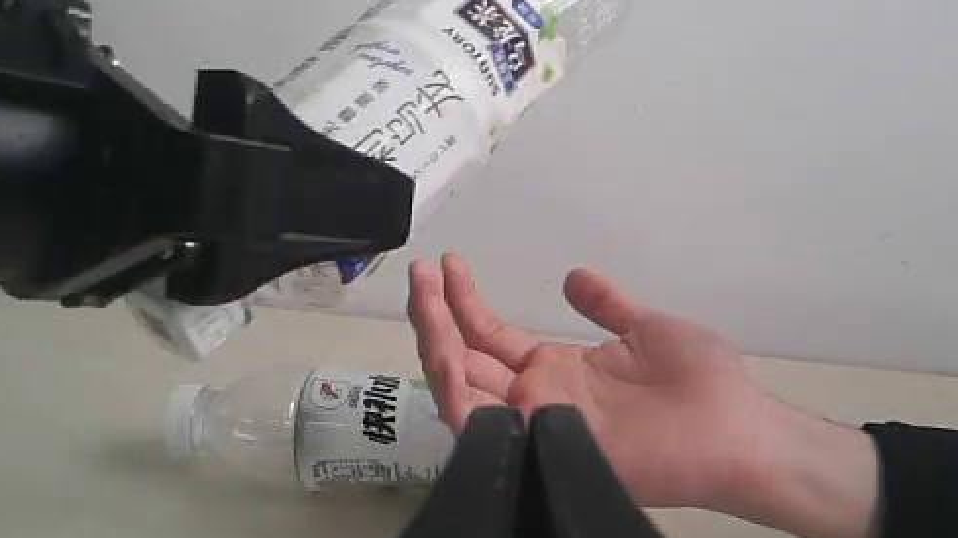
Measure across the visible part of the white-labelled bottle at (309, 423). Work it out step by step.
Actual size: about 6.1 cm
Opposite edges: (306, 485), (313, 370)
Apparent size = sqrt((313 - 306)^2 + (485 - 370)^2) = 115 px
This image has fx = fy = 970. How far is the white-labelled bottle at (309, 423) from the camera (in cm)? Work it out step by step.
Distance = focal length * actual size / apparent size = 970 * 6.1 / 115 = 51.5 cm
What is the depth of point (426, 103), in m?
0.270
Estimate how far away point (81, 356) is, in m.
0.703
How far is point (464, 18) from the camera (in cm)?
28.5
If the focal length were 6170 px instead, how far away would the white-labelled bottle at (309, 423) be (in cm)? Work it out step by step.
Distance = focal length * actual size / apparent size = 6170 * 6.1 / 115 = 327.3 cm
